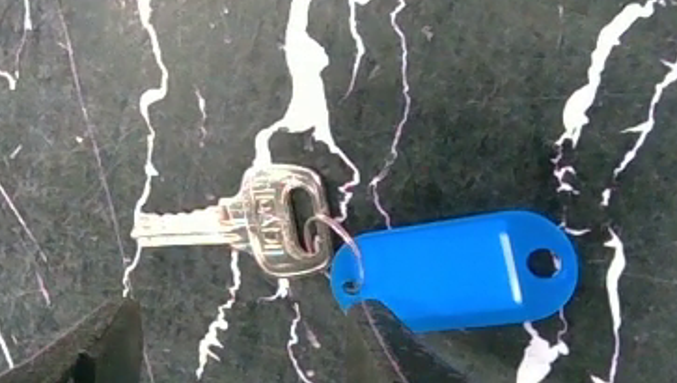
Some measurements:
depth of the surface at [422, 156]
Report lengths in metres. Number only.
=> 0.157
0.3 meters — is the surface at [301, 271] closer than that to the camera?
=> yep
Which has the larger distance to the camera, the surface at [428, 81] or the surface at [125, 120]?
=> surface at [125, 120]
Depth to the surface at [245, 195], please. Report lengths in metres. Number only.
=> 0.175
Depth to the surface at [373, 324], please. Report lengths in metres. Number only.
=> 0.126
